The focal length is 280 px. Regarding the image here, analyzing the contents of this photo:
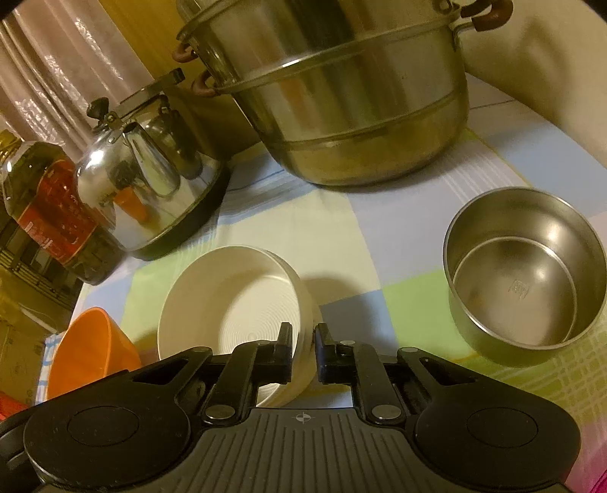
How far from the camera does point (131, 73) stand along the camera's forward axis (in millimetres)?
1000

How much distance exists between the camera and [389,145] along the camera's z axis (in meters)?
0.23

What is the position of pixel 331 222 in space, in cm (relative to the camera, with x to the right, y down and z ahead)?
(3.4, -3.6, 28.0)

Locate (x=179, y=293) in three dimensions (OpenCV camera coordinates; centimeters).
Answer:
(-7.9, 2.4, 17.9)

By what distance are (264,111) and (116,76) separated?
1.38m

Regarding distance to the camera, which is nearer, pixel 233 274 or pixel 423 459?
pixel 423 459

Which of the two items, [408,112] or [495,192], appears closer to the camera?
[495,192]

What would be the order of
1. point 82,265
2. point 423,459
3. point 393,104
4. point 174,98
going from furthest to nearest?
point 82,265
point 174,98
point 393,104
point 423,459

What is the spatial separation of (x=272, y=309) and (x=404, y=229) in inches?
5.30

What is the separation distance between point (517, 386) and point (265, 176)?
1.257 ft

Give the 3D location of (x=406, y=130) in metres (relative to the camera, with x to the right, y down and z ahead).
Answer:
(0.097, -0.114, 0.221)

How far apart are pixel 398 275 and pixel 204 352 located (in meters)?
0.17

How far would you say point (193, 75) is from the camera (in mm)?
341

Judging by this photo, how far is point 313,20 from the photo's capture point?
0.507 feet

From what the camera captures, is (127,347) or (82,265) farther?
(82,265)

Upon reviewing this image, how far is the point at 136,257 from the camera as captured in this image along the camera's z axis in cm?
41.0

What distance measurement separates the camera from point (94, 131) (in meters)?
0.32

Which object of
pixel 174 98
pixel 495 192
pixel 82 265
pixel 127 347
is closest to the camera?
pixel 495 192

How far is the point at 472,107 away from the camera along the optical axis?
29.7cm

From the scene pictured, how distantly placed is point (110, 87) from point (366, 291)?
5.171 feet

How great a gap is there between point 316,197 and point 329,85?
13.7 centimetres

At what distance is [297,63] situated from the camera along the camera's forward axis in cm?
18.3

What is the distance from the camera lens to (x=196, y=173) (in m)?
0.36
